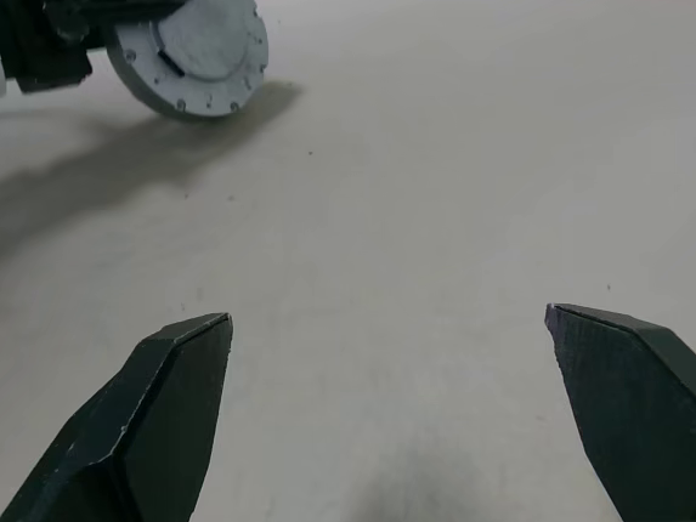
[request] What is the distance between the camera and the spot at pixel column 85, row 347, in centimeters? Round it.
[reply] 18 cm
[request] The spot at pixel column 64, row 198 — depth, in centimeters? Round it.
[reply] 24 cm
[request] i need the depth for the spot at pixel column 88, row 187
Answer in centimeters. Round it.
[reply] 24 cm
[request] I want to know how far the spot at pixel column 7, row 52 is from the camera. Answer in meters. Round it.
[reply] 0.20 m
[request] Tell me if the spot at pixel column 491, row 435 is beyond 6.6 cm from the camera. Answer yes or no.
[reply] yes
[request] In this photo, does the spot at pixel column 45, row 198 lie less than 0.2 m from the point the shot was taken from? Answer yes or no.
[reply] no
